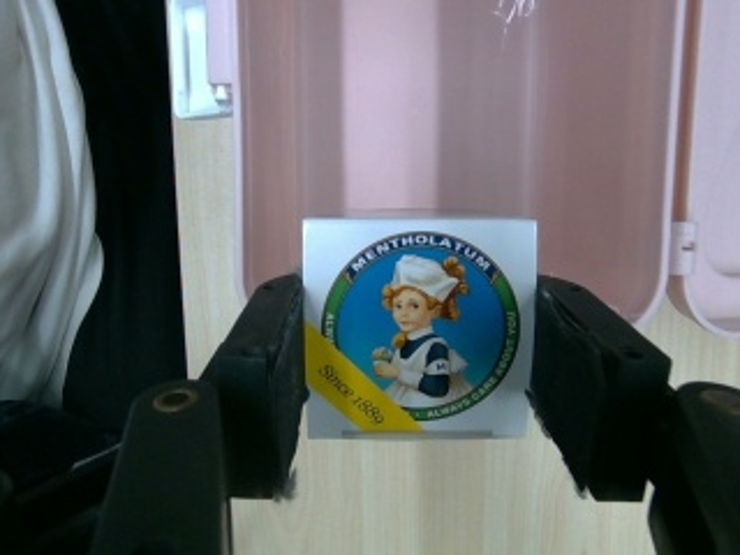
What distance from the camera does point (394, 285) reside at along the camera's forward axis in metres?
0.091

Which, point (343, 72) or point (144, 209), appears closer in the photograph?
point (343, 72)

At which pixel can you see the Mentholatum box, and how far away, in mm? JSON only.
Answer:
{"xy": [419, 331], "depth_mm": 92}

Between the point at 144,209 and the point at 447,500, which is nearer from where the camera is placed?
the point at 447,500

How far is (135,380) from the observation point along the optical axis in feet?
1.219

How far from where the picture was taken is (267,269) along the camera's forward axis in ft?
0.656

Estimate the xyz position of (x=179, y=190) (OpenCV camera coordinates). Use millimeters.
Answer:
(-113, -52, 299)

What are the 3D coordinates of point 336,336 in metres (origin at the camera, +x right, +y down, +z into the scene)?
(-0.006, 0.011, 0.093)

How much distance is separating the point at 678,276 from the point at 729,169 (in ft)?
0.443

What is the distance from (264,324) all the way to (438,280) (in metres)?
0.032

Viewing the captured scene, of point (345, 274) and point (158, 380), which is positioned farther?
point (158, 380)

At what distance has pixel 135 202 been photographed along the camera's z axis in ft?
1.169

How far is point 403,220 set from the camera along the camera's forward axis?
0.293ft

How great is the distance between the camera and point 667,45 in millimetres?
177

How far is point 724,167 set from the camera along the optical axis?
276 mm

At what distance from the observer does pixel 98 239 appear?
0.344 meters

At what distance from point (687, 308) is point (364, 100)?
0.198 m

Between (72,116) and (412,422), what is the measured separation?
1.023 feet
